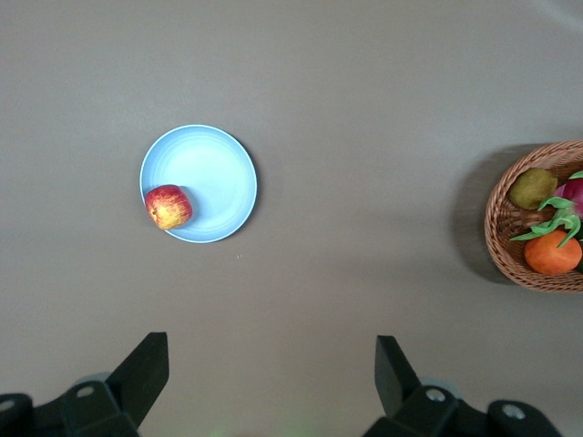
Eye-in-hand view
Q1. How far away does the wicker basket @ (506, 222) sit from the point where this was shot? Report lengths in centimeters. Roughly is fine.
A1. ~59 centimeters

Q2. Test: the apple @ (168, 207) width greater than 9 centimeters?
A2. no

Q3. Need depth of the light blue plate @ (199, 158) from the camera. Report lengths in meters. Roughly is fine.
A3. ~0.60 meters

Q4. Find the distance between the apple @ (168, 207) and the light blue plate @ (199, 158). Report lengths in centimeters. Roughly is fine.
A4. ~10 centimeters

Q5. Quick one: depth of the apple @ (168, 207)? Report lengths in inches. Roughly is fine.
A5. ~22 inches

